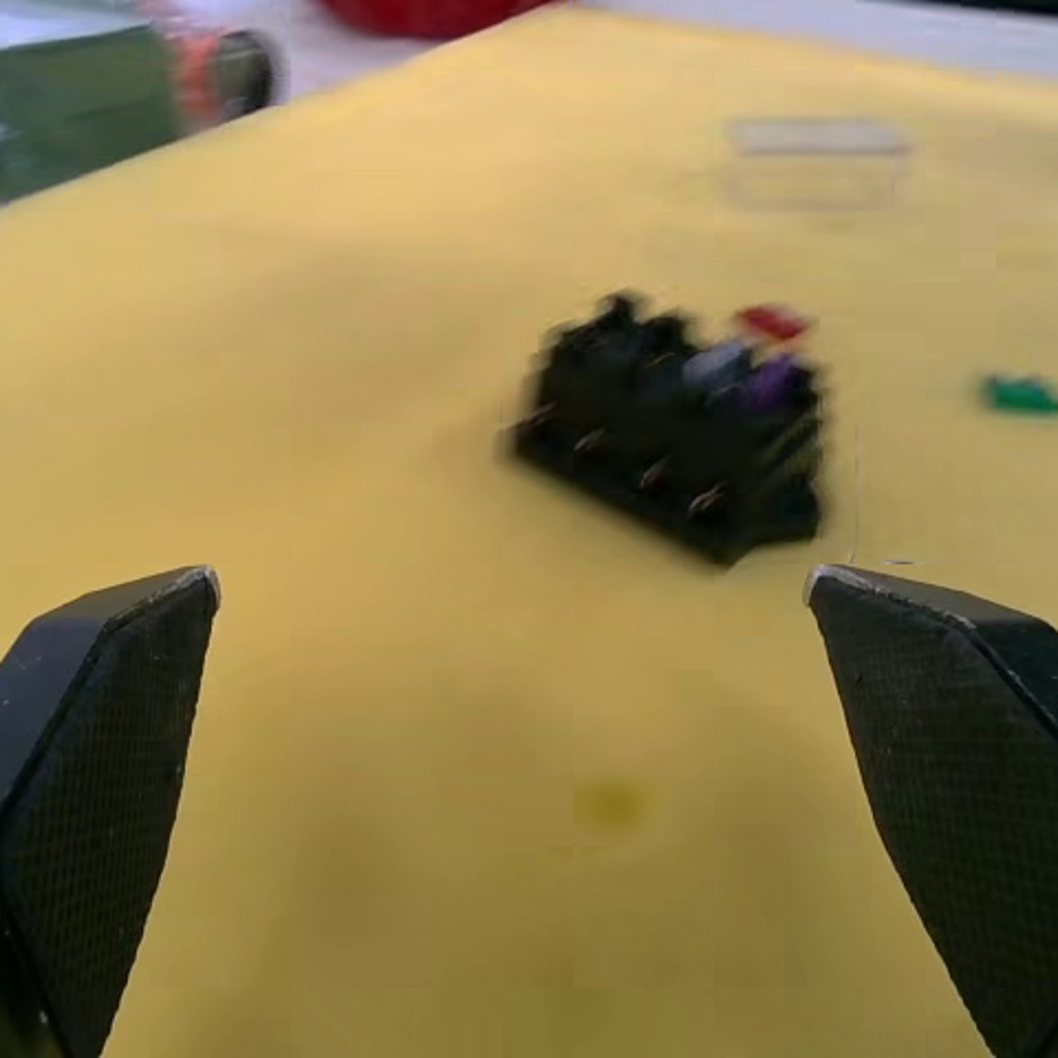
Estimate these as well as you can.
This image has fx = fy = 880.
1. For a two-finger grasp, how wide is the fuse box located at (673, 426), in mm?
42 millimetres
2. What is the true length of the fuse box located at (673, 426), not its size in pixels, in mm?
68 millimetres
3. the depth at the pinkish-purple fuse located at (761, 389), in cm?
18.5 centimetres
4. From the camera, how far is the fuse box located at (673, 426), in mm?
188 millimetres
